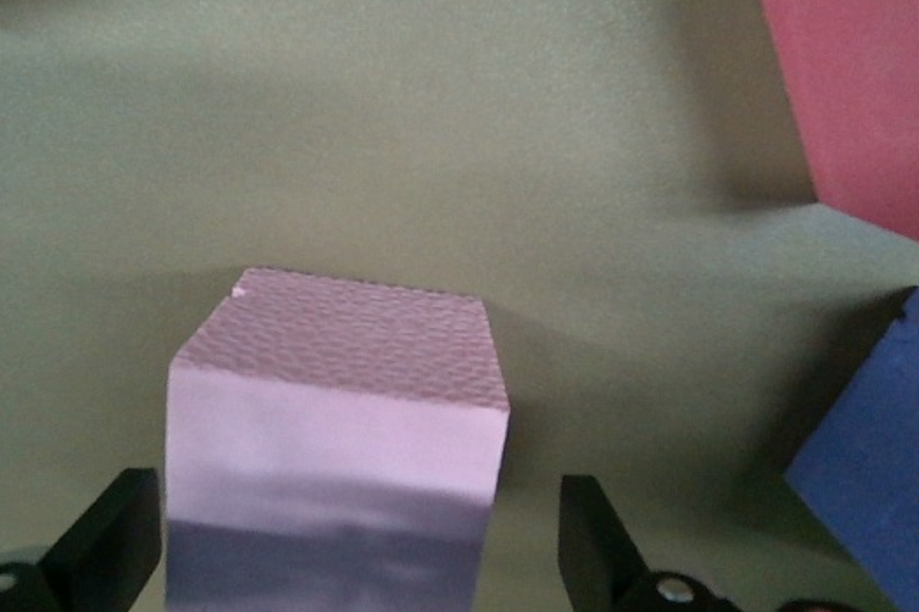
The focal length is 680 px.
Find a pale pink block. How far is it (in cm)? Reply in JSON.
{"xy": [339, 418], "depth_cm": 11.6}
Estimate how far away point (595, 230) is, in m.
0.168
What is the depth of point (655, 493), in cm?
18.7
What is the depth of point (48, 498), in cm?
19.3
